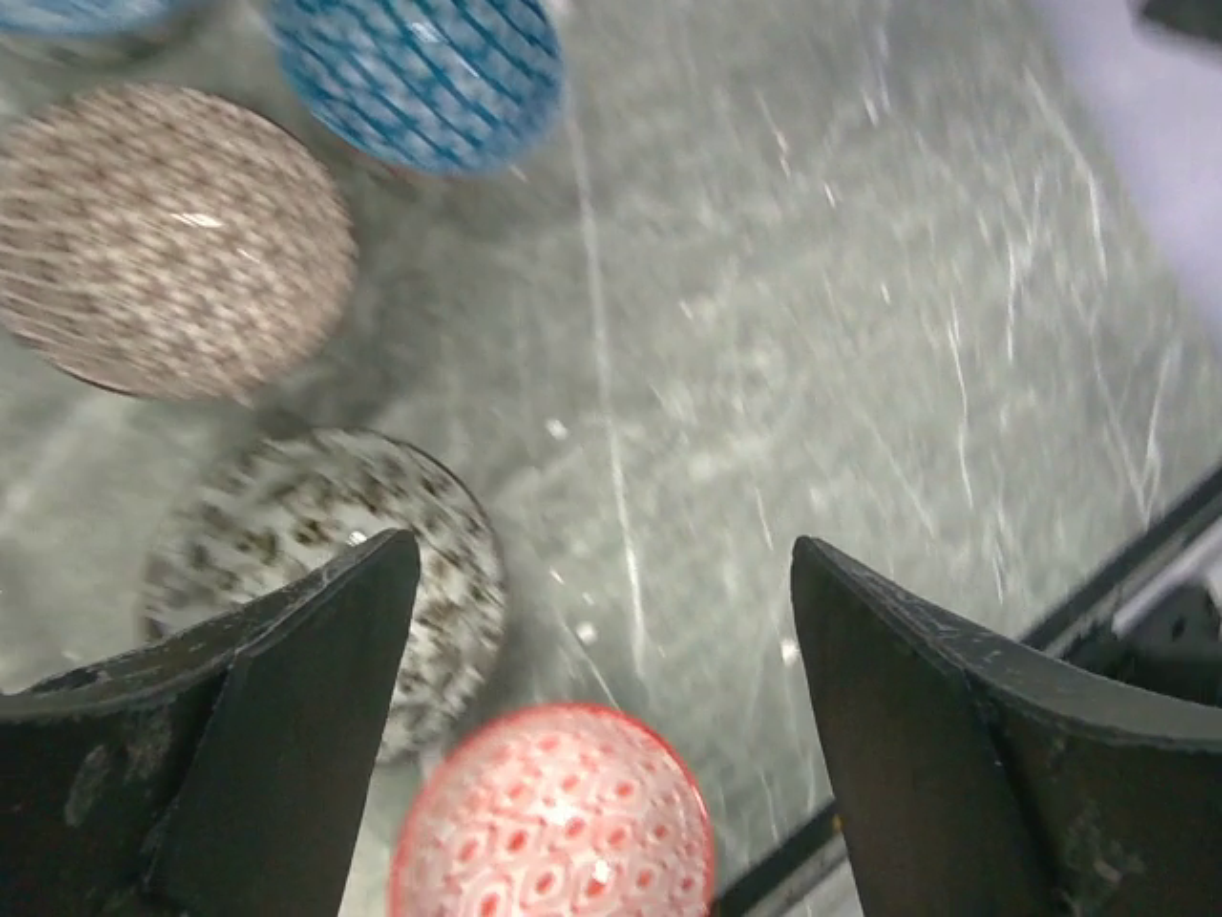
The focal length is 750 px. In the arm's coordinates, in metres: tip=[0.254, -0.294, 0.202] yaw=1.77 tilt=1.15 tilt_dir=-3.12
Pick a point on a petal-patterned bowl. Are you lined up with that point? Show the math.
Petal-patterned bowl: at (180, 249)
Going straight down, the gripper lands at: (487, 599)
Offset right in the picture ≈ -0.120 m
Offset up in the picture ≈ 0.130 m
Picture right, in the arm's axes = (cos(yaw), sin(yaw)) = (cos(1.77), sin(1.77)) = (-0.198, 0.980)
Picture up, in the arm's axes = (-sin(yaw), cos(yaw)) = (-0.980, -0.198)
Move = offset right × picture right + offset up × picture up = -0.120 × (-0.198, 0.980) + 0.130 × (-0.980, -0.198) = (-0.104, -0.143) m
New position = tip + move = (0.254, -0.294) + (-0.104, -0.143) = (0.150, -0.437) m
Length of the move = √((-0.104)² + (-0.143)²) = 0.177 m
Lined up (within 0.02 m)? 0.177 ≥ 0.02, so no
